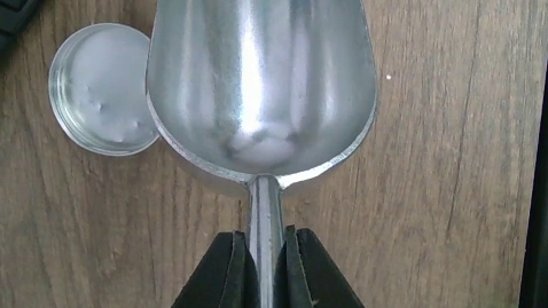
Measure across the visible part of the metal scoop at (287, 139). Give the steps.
Real size ≈ 4.7 cm
Edges: (161, 133), (359, 143)
Size in the image = sqrt((359 - 161)^2 + (143 - 133)^2) = 198 px
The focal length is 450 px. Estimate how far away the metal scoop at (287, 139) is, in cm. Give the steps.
Depth = focal length * real size / size in the image = 450 * 4.7 / 198 = 10.7 cm
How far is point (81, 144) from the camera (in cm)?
29.8
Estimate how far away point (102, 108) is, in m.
0.304
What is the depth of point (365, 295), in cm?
29.9
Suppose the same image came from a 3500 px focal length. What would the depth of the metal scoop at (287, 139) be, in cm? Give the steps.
Depth = focal length * real size / size in the image = 3500 * 4.7 / 198 = 83.1 cm
